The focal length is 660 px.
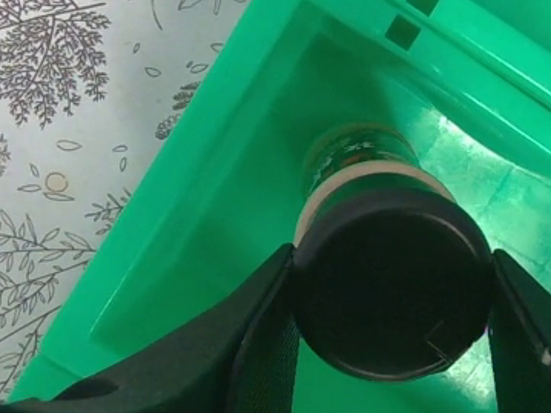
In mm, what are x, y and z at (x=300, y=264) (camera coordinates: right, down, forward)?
(5, 11, 128)

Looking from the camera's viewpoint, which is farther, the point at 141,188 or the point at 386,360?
the point at 141,188

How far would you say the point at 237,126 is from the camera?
17.1cm

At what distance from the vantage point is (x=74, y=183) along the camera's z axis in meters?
0.253

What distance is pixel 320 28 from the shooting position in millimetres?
166

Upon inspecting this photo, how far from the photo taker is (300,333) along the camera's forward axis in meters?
0.132

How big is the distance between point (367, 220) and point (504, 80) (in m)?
0.060

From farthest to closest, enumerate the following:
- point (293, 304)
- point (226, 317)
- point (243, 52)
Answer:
point (243, 52), point (293, 304), point (226, 317)

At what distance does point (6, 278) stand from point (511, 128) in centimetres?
19.1

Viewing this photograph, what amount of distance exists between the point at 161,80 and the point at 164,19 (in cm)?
2.1

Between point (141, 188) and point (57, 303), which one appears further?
point (57, 303)

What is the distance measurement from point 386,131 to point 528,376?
0.482ft

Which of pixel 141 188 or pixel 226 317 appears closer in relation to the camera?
pixel 226 317

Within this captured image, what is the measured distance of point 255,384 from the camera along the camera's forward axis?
9.4cm

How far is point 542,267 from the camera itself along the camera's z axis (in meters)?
0.238

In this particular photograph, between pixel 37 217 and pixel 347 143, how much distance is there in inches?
4.78

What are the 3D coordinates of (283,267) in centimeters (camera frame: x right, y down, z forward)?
(0.2, 1.2, 13.1)

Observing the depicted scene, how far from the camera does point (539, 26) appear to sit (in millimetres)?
222

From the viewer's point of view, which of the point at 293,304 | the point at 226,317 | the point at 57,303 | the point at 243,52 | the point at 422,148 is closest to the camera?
the point at 226,317

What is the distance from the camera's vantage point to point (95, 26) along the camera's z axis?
0.242 m

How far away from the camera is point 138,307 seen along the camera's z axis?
187mm

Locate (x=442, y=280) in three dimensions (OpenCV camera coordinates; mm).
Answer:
(32, 14, 124)

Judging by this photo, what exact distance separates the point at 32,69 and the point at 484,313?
18.7cm
